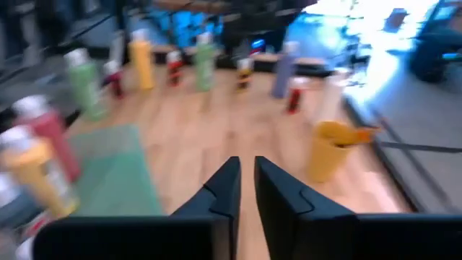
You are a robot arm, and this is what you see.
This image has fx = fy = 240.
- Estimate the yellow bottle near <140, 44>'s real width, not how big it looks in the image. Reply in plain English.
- About 5.3 cm.
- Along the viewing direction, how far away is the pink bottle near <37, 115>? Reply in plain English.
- Roughly 34.2 cm from the viewpoint.
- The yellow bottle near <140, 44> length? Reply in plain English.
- 16.3 cm, roughly.
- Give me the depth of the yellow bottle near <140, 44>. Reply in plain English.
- Looks like 61.4 cm.
